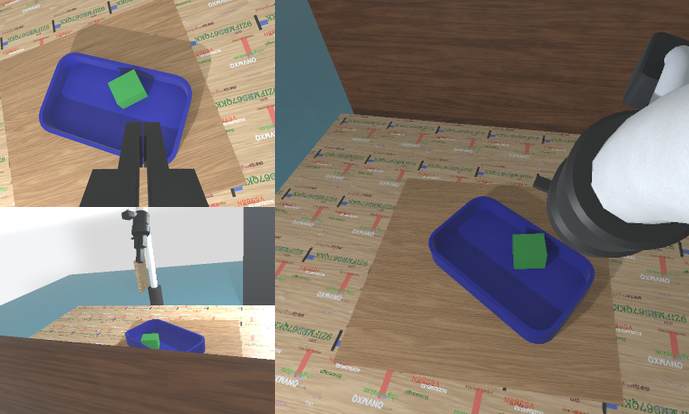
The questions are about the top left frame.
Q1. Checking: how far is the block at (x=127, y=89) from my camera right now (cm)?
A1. 44

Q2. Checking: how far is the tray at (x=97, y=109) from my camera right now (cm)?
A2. 50

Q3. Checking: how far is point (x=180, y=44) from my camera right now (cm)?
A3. 50

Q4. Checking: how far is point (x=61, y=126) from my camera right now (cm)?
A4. 50

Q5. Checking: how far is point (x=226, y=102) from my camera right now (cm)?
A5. 45

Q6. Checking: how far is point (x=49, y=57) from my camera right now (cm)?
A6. 55

